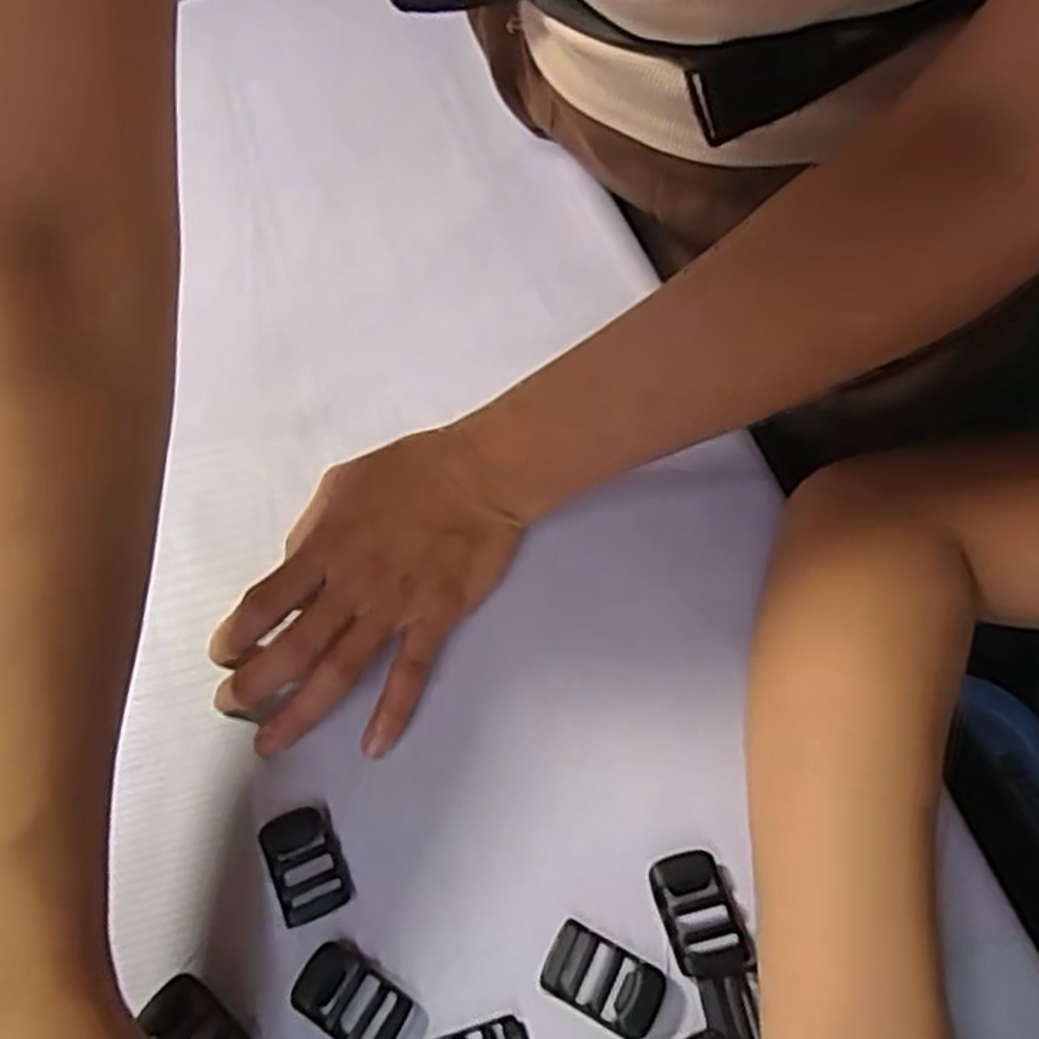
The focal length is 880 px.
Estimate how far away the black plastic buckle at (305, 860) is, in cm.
32.7
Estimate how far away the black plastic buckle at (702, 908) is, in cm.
31.0
